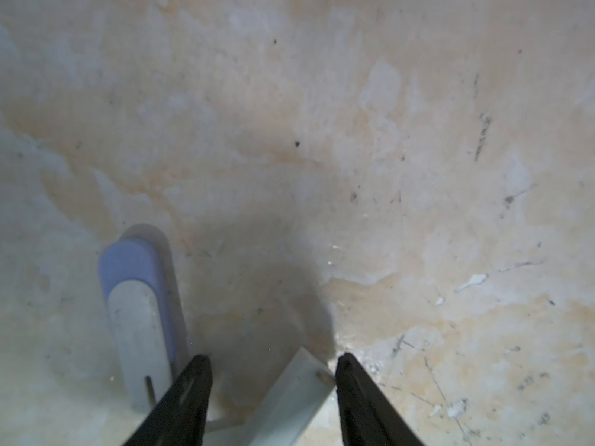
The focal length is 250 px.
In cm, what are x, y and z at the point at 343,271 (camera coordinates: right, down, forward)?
(1.8, 1.8, 10.0)

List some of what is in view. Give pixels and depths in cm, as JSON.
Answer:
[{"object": "white usb flash drive", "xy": [296, 389], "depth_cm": 9.4}]

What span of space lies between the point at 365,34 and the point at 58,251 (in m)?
0.130

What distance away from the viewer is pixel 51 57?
0.075 m

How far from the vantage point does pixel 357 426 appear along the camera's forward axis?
0.076 meters

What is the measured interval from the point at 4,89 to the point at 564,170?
0.209 meters

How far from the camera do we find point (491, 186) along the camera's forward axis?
10.7 centimetres

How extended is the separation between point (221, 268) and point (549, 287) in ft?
0.466

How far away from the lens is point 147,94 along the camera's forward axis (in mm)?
81

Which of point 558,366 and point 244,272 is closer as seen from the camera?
point 244,272

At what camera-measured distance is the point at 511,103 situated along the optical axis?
104 millimetres

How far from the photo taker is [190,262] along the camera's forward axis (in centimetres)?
9.0

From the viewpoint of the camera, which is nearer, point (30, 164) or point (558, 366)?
point (30, 164)

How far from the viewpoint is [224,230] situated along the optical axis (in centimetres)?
9.1

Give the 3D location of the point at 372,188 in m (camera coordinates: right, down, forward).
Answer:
(0.028, -0.012, 0.099)

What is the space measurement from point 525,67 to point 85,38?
6.25 inches

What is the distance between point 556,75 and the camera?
0.349ft
